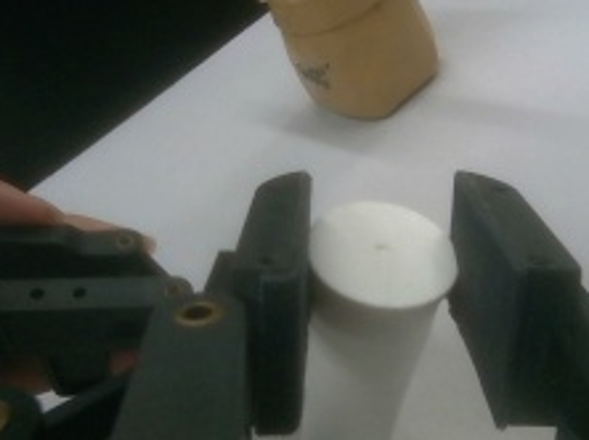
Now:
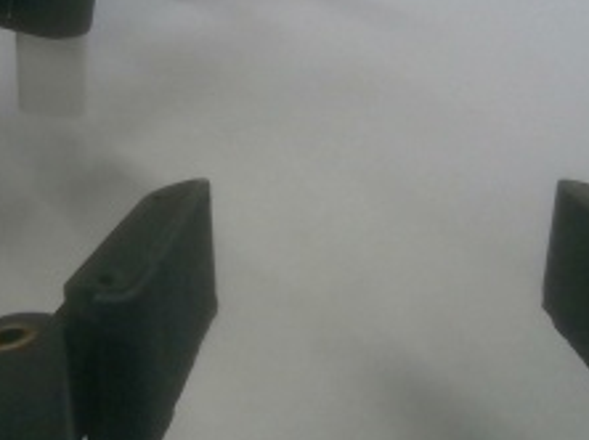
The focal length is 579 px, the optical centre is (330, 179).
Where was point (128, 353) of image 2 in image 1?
on the gripper
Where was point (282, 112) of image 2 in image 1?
hidden
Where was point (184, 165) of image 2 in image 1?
hidden
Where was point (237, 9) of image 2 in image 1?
[419, 154]
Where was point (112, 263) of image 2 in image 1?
on the gripper
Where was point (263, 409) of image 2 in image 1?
out of view
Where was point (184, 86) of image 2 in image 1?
hidden
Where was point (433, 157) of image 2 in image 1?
out of view
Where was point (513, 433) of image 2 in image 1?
out of view
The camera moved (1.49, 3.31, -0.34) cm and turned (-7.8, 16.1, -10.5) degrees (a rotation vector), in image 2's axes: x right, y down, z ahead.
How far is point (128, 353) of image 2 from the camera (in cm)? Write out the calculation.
Match in image 1: it moves with the camera, so can't triangulate
Depth by eye ≈ 6.7 cm
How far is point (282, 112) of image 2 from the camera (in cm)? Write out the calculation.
Match in image 1: hidden, so can't triangulate
Depth by eye ≈ 21.9 cm
